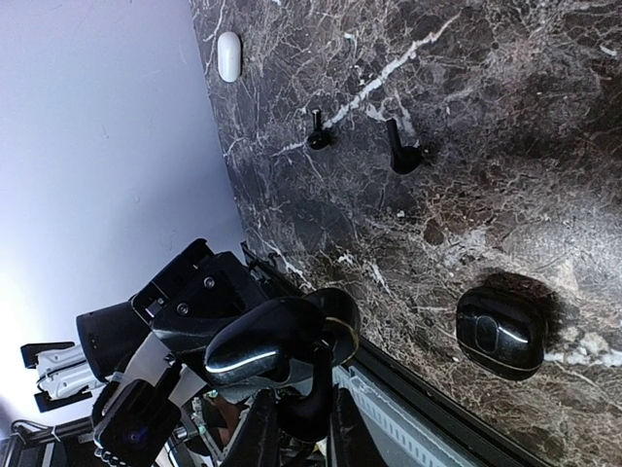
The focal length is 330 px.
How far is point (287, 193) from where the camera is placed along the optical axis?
0.375 m

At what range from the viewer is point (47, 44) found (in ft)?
1.489

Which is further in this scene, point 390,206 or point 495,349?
point 390,206

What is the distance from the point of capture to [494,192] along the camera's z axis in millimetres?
138

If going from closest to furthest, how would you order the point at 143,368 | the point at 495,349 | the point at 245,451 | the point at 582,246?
the point at 245,451 < the point at 582,246 < the point at 495,349 < the point at 143,368

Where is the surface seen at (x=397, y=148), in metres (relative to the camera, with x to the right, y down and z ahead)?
(0.052, -0.046, 0.170)

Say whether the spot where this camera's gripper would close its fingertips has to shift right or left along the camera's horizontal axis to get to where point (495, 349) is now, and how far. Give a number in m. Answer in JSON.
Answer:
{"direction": "right", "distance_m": 0.091}

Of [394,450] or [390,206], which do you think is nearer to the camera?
[390,206]

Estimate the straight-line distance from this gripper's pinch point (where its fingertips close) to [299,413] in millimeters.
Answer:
17

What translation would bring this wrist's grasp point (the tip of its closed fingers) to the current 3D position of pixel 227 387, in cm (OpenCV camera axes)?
(-4.1, 3.3, 7.5)

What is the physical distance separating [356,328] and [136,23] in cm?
71.3

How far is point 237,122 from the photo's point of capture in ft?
1.502

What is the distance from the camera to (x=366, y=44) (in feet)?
0.582

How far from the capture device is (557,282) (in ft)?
0.383

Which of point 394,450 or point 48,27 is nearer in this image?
point 394,450

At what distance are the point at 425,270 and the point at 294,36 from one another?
21.0 cm

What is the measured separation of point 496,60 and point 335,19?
12.4 centimetres

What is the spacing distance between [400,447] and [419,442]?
2.00 inches

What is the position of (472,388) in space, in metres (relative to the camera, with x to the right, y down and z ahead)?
(0.114, 0.103, 0.186)

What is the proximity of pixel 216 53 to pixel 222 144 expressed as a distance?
0.570ft

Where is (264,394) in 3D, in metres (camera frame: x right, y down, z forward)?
(-0.010, 0.044, 0.084)

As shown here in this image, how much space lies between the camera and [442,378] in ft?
0.705

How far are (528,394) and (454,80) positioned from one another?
17.2cm

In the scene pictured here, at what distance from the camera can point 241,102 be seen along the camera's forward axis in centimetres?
41.7

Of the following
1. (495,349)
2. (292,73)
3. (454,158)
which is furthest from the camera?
(292,73)

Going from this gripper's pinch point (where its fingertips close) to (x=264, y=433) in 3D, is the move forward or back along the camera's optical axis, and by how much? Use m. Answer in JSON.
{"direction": "back", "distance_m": 0.027}

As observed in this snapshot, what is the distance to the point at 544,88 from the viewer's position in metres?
0.097
